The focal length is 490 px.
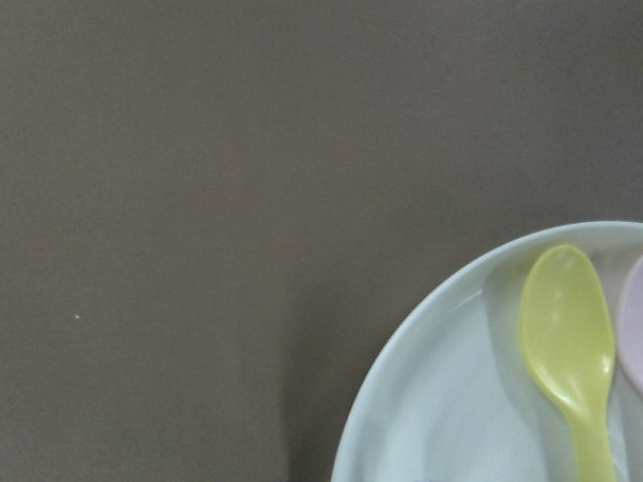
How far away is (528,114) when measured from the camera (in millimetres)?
184

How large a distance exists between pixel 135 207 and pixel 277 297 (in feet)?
0.184

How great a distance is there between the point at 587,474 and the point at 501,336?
0.052 metres

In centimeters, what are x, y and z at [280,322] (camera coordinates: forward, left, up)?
(16.7, 1.4, -2.8)

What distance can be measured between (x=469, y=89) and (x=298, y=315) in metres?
0.103

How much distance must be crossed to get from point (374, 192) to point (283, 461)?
0.316 feet

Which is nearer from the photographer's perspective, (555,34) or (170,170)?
(170,170)

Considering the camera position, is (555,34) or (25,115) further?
(555,34)

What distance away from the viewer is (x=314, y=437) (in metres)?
0.165

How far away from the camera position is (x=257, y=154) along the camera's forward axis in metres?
0.171

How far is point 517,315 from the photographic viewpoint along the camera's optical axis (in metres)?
0.166

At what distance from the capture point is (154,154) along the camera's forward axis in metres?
0.166

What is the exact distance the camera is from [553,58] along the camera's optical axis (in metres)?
0.187

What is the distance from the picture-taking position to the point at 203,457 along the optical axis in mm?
160

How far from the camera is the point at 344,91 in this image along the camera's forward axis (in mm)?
176

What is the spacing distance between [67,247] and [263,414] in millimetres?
85

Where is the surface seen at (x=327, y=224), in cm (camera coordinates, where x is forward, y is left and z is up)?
(17.1, -0.2, 0.6)

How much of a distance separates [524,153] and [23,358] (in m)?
0.186

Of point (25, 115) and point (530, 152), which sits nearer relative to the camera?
point (25, 115)

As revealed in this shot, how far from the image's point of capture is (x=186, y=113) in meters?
0.169

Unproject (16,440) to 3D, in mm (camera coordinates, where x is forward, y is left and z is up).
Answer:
(154, 97, -63)
